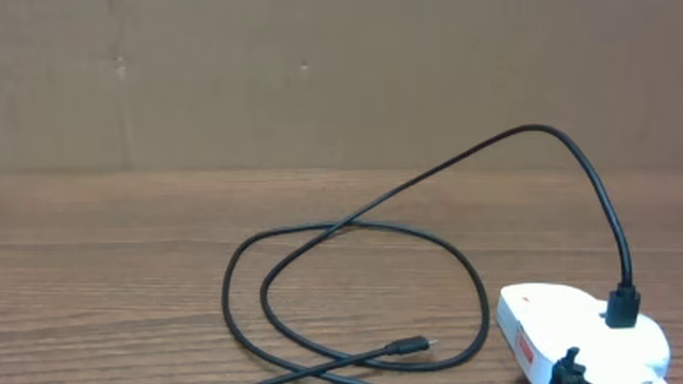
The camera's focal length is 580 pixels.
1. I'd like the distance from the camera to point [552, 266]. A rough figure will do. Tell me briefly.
About 477 mm.
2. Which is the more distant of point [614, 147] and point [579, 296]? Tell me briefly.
Point [614, 147], it's more distant.
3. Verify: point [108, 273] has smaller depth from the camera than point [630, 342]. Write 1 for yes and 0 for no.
0
